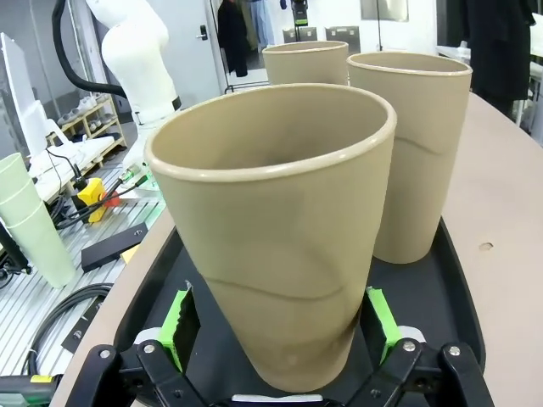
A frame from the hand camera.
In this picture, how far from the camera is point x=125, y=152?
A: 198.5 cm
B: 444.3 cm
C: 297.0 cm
C: 297.0 cm
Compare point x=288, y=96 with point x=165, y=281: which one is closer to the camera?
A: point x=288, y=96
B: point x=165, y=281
A: point x=288, y=96
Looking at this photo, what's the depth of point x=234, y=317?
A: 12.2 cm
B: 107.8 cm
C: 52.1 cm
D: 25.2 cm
A: 12.2 cm
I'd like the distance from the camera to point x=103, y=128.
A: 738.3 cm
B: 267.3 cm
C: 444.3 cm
B: 267.3 cm
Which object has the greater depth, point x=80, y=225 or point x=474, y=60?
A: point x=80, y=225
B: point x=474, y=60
B: point x=474, y=60
